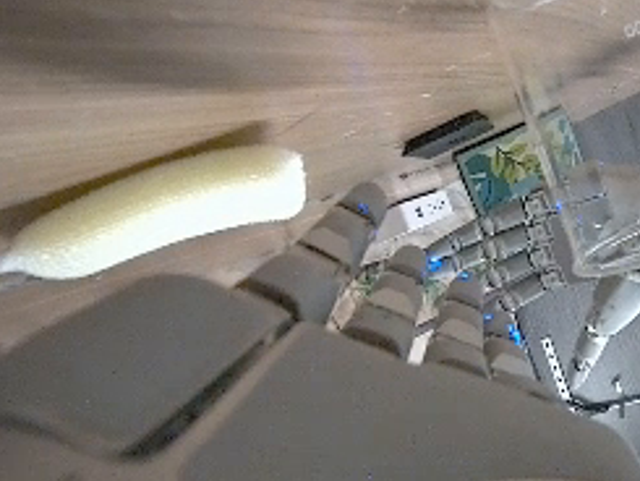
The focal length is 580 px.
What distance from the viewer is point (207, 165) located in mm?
244

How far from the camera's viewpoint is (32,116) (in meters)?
0.172

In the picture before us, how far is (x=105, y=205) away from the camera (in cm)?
24.0

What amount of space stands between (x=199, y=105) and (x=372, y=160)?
0.246 metres

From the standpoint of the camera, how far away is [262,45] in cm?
17.4

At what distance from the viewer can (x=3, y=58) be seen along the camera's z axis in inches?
5.59

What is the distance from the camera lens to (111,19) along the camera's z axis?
13.8cm

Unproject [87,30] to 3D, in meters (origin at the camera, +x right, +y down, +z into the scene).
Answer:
(-0.044, -0.040, 0.140)

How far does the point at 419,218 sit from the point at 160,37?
32.51 inches

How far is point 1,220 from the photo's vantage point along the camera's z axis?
25.1cm

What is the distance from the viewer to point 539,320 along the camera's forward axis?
7.121ft

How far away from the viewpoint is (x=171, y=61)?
16.6 cm

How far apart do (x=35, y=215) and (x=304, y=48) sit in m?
0.131

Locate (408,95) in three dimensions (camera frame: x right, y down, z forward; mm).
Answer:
(45, -67, 290)

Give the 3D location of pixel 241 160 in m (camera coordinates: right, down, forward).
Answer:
(-0.026, -0.029, 0.245)
